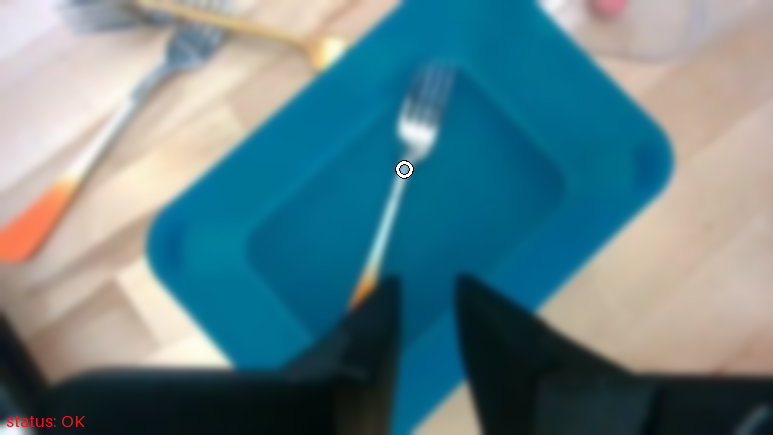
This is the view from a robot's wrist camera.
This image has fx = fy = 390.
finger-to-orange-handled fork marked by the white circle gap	12cm
